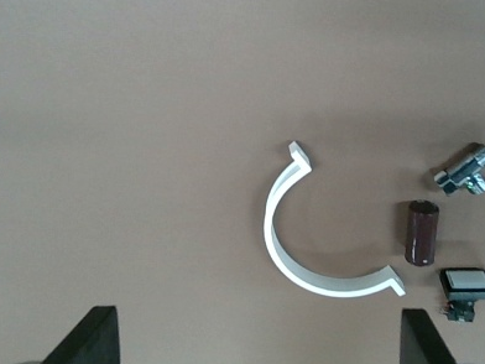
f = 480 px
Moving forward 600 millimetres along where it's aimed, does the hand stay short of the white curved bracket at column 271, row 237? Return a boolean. False
